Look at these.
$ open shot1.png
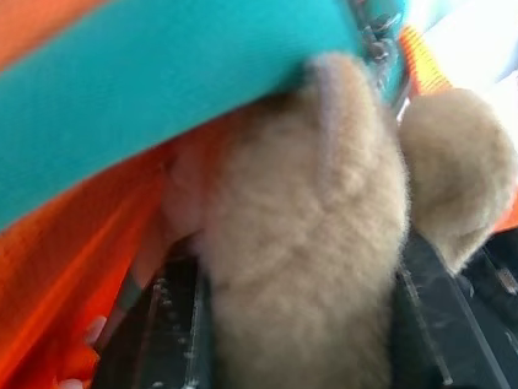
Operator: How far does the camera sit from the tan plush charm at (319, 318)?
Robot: About 6.7 centimeters.
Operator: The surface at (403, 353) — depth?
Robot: About 6.5 centimeters.
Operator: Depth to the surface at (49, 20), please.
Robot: About 6.4 centimeters.
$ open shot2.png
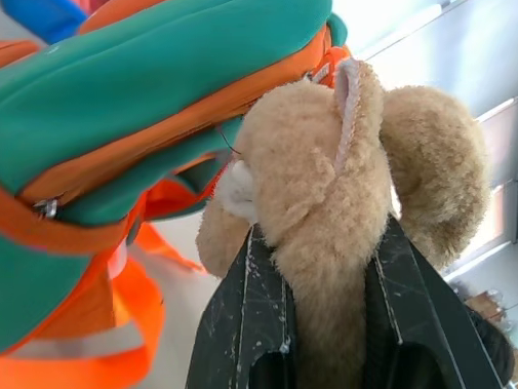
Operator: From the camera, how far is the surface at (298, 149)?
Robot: About 7.4 centimeters.
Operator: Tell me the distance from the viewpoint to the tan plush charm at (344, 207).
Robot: About 6.6 centimeters.
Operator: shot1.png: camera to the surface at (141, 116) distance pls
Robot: About 6.7 centimeters.
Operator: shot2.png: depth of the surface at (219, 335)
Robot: About 5.9 centimeters.
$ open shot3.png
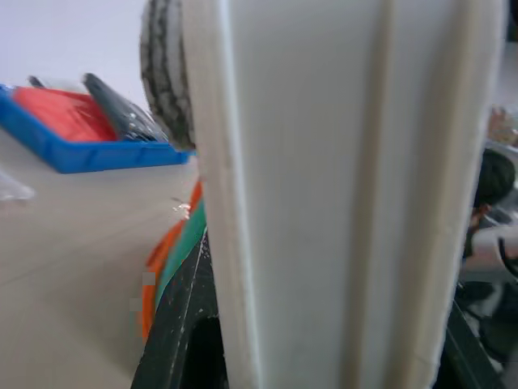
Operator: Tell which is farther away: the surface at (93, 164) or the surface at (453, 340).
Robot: The surface at (93, 164).
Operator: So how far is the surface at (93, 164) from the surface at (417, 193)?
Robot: About 56.2 centimeters.
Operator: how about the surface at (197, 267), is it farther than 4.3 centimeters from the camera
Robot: Yes.
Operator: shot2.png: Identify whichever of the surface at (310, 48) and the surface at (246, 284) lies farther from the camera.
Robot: The surface at (310, 48).
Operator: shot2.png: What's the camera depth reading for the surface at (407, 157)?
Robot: About 8.4 centimeters.
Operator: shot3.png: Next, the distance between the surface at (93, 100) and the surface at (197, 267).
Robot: About 67.6 centimeters.
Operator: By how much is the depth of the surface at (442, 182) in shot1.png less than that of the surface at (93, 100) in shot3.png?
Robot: 54.7 centimeters.
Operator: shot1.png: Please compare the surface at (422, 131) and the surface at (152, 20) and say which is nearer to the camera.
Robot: The surface at (152, 20).
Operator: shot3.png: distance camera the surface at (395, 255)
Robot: About 6.0 centimeters.
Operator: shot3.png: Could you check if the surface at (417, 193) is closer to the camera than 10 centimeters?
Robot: Yes.
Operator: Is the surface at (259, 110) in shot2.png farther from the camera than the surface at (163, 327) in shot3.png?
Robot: Yes.
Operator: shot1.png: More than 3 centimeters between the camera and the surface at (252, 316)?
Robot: Yes.
